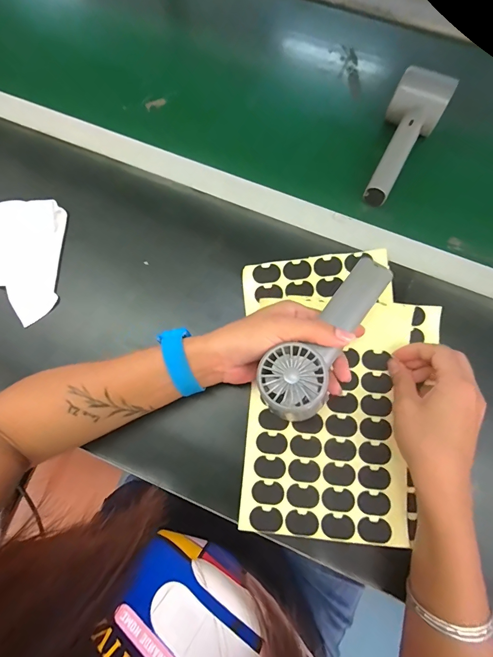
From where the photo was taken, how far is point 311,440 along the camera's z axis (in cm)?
33.3

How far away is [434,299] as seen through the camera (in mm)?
370

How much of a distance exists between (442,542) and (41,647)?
256 mm

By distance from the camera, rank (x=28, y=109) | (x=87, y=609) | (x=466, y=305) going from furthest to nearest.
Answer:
1. (x=28, y=109)
2. (x=466, y=305)
3. (x=87, y=609)

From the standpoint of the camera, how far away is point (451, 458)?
0.265 metres

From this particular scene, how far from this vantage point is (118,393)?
0.298 meters

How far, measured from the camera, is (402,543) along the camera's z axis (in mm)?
306

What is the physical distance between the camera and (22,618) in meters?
0.163

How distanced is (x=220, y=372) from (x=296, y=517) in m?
0.150

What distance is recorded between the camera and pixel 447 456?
26.5 centimetres

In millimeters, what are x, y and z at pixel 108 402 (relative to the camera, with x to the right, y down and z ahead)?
(-117, 63, 299)

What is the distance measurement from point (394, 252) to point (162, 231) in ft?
0.830

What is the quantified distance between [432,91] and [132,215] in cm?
35.0

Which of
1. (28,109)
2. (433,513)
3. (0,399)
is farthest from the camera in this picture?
(28,109)

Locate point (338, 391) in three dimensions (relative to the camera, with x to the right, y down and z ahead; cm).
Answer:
(8.0, 5.5, 30.3)

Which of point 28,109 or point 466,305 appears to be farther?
point 28,109

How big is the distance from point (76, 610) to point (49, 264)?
0.329 metres

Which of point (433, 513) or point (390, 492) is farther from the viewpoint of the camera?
point (390, 492)

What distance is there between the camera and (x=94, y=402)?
298 mm

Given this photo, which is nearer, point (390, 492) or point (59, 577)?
point (59, 577)

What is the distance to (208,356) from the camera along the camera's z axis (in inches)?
11.53

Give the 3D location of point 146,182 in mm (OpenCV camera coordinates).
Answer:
(-112, -164, 393)

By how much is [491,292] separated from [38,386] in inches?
17.59
